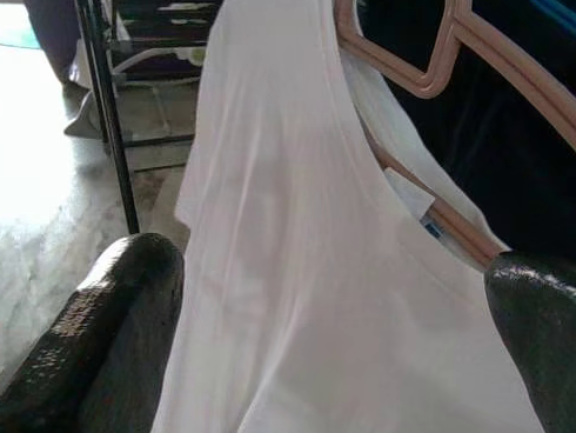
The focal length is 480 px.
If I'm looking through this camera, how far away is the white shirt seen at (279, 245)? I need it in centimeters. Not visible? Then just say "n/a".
about 30.4 cm
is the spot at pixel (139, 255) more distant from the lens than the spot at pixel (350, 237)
no
